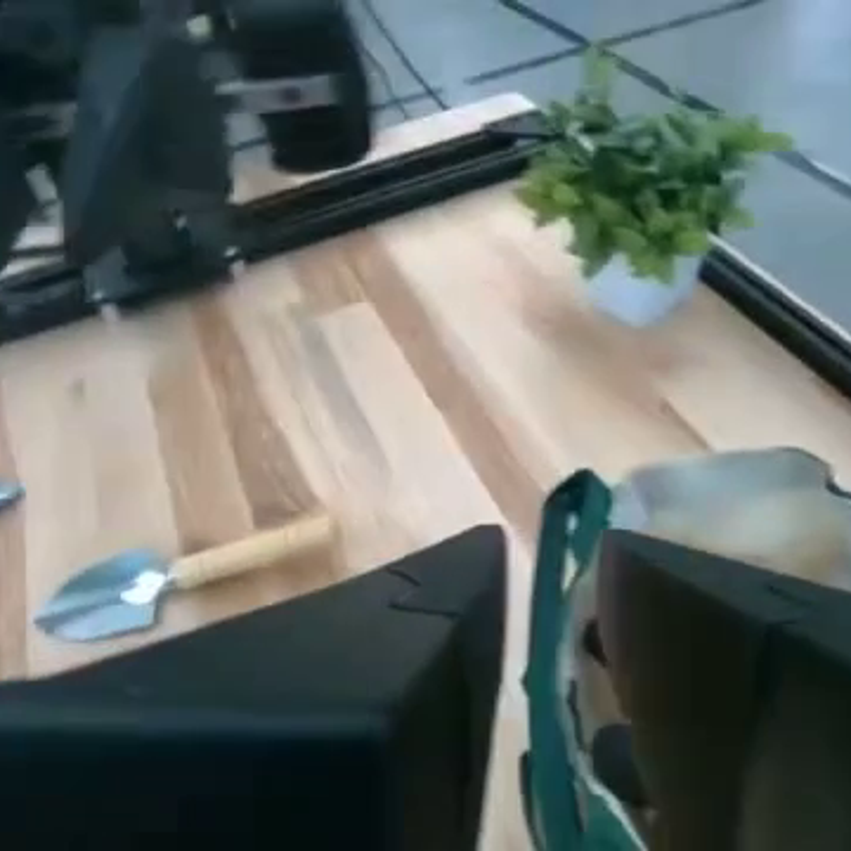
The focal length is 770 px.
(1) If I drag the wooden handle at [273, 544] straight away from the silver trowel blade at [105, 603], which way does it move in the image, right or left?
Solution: right
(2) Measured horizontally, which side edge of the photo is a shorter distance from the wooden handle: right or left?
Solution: left
